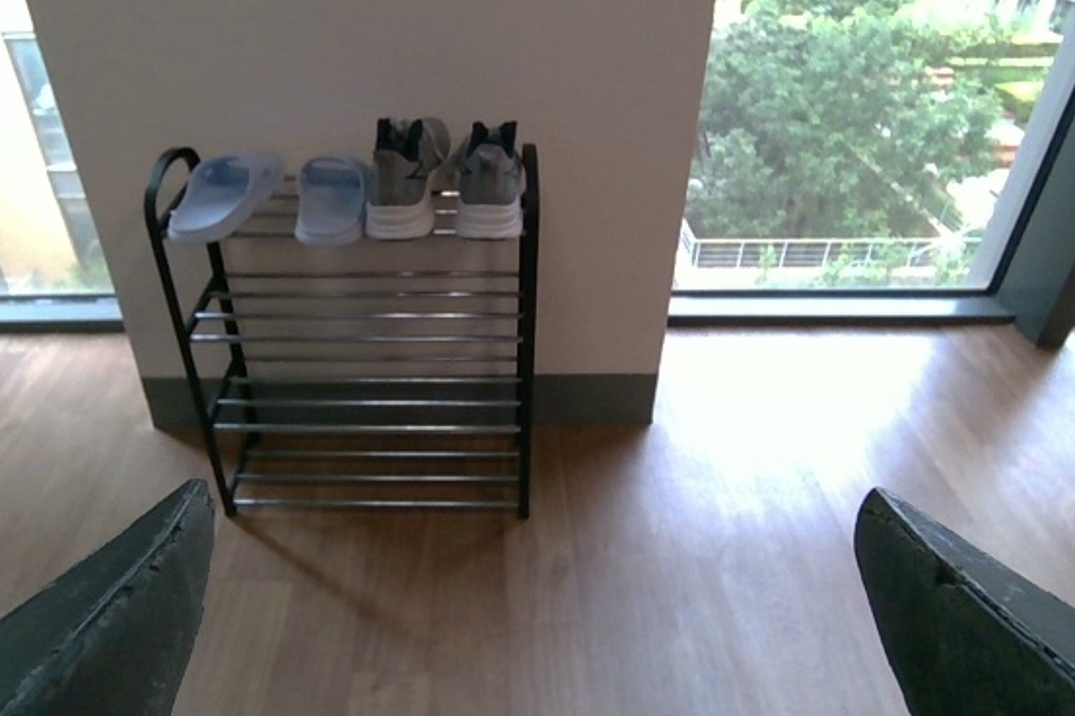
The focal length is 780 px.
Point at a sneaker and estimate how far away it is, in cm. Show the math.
Position in the image: (409, 148)
Edges: (395, 237), (416, 120)
Size in the image = √((416 - 395)² + (237 - 120)²) = 119 px
True size ≈ 14.6 cm
Depth = focal length · true size / size in the image = 780 · 14.6 / 119 = 95.7 cm
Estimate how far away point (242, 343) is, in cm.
127.6
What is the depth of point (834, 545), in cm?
111.9
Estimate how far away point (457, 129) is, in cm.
106.4
